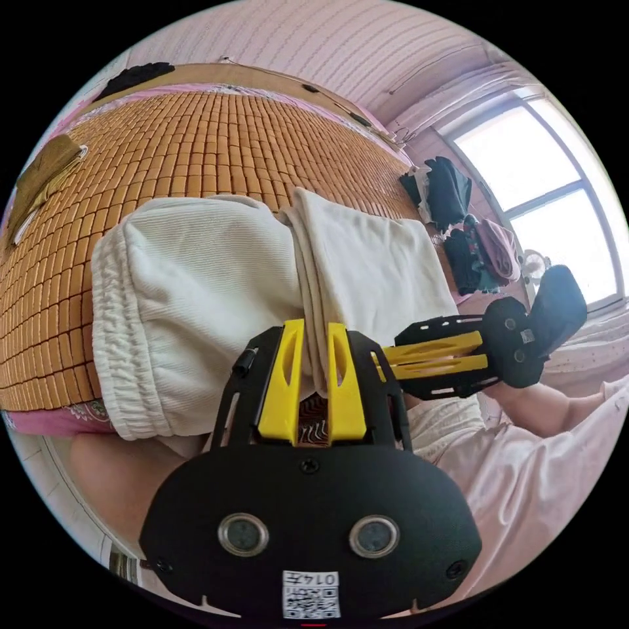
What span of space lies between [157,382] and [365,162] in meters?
0.817

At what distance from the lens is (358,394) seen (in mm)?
74

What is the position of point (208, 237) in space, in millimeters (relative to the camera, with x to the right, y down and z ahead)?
(-93, -72, 134)

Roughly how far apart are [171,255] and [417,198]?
0.889 meters

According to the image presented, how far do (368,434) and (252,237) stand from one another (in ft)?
0.556

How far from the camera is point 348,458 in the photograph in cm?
4.7

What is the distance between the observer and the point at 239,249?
0.152 metres

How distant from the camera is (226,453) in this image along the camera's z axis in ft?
0.152

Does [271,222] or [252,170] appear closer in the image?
[271,222]

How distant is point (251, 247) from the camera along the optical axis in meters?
0.155

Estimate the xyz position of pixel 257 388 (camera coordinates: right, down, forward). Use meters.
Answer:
(-0.025, 0.029, 0.074)

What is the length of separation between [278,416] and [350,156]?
731 millimetres

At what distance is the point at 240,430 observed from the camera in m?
0.058

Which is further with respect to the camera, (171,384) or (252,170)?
(252,170)

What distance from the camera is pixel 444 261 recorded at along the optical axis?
0.645 meters

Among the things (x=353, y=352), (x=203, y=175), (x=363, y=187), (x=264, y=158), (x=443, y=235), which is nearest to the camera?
(x=353, y=352)

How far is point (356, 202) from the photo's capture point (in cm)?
39.3

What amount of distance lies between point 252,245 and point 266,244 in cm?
1.3

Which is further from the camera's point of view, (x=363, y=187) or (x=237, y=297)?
(x=363, y=187)

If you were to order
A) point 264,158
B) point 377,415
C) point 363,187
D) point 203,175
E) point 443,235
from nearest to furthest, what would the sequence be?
point 377,415, point 203,175, point 264,158, point 363,187, point 443,235

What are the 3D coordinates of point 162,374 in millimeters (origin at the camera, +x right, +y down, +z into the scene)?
(-121, 42, 111)

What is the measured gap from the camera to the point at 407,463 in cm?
4.4

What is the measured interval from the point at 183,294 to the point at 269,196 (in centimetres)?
23.6
